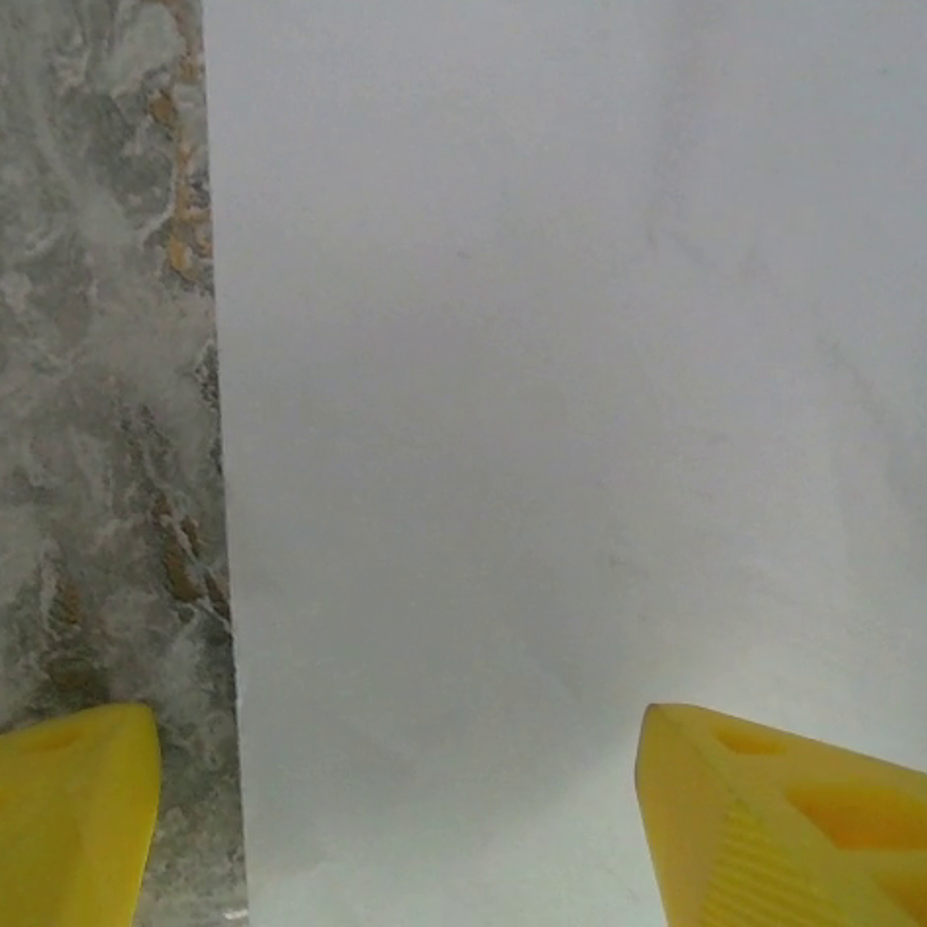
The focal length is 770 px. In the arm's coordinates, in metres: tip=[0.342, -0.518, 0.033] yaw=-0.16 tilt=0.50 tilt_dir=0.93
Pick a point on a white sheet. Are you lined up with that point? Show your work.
White sheet: pixel (594, 379)
Where the gripper would land: (383, 724)
Error right in the image ≈ 0.029 m
Error up in the image ≈ 0.045 m
Image right, in the arm's axes = (cos(yaw), sin(yaw)) = (cos(-0.16), sin(-0.16)) = (0.987, -0.159)
Image up, in the arm's axes = (-sin(yaw), cos(yaw)) = (0.159, 0.987)
Move = error right × image right + error up × image up = 0.029 × (0.987, -0.159) + 0.045 × (0.159, 0.987) = (0.036, 0.040) m
Goal = tip + move = (0.342, -0.518) + (0.036, 0.040) = (0.378, -0.478) m
Length of the move = √(0.036² + 0.040²) = 0.054 m
Lined up (within 0.02 m)? 0.054 ≥ 0.02, so no
